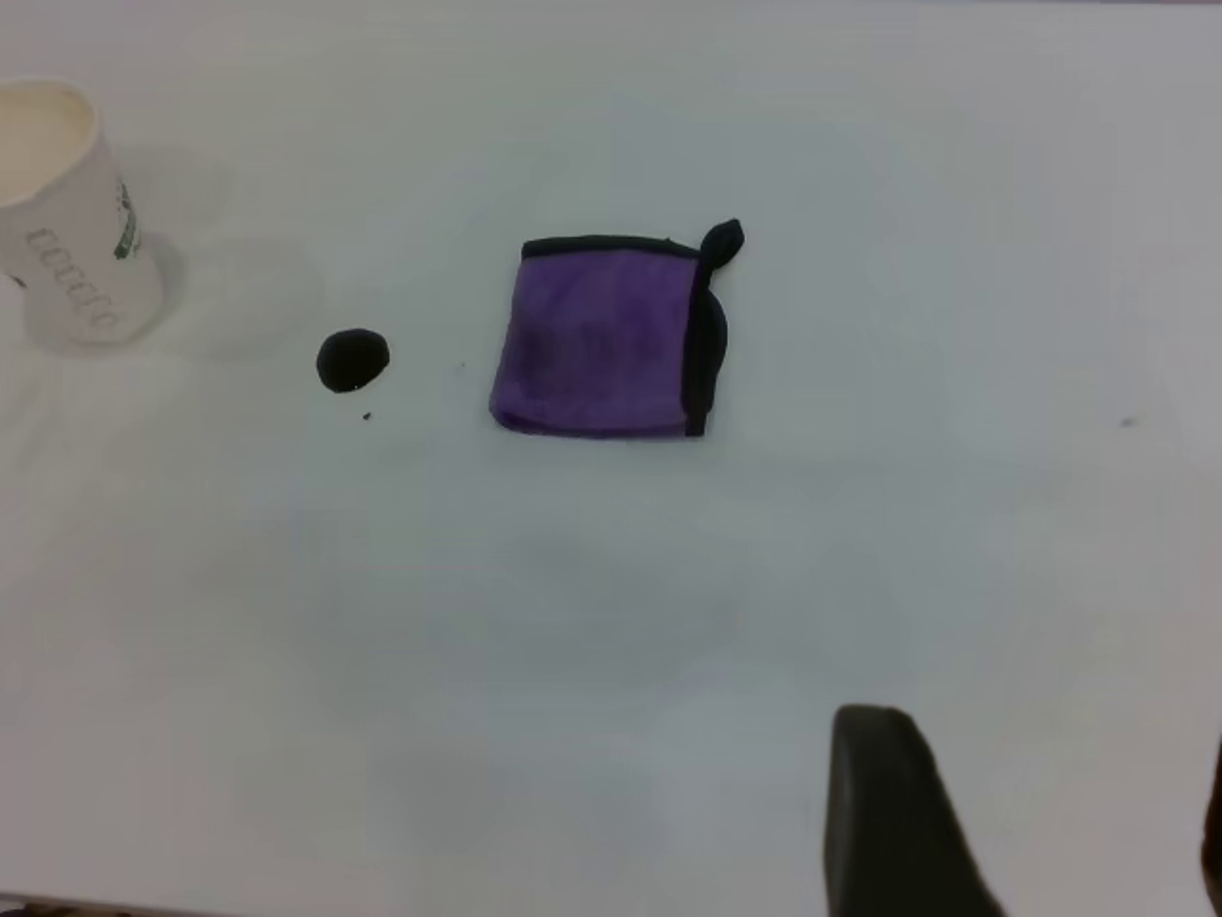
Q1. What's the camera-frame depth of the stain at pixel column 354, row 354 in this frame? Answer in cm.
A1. Around 61.4 centimetres.

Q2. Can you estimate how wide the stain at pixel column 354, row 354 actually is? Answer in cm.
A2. Around 3.8 centimetres.

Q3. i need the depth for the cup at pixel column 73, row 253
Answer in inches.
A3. Around 22.2 inches.

